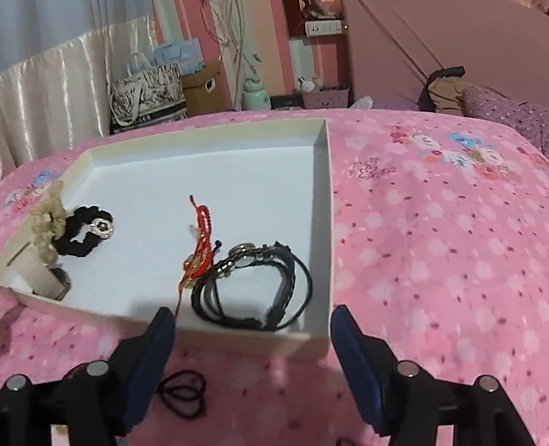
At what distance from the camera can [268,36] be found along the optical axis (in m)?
1.053

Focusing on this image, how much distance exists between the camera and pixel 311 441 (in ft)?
0.398

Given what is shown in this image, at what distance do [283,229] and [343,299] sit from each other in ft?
0.259

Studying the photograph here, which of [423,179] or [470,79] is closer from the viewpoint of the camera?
[423,179]

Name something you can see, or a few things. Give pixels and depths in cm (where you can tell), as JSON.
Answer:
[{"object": "black hair tie", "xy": [185, 390]}, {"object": "red cord bracelet", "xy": [203, 237]}, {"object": "black scrunchie", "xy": [90, 230], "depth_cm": 24.7}, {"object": "shallow white tray", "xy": [326, 223]}]

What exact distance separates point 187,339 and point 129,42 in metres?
1.207

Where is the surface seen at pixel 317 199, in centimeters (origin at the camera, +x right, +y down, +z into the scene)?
(3.8, -2.0, 25.7)

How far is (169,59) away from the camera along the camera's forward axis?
3.425 feet

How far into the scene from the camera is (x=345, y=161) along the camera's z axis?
0.958 feet

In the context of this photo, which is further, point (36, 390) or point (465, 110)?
point (465, 110)

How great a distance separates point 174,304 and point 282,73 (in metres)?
1.186

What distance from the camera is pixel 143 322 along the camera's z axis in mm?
152

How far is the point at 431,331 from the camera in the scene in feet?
0.502

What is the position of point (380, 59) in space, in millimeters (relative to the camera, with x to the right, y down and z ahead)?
(407, -609, 952)

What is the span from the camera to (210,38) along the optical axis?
1.074 m

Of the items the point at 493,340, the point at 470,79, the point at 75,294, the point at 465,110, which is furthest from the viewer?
the point at 470,79

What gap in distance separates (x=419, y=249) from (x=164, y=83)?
92.0cm

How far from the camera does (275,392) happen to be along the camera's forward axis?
0.477ft
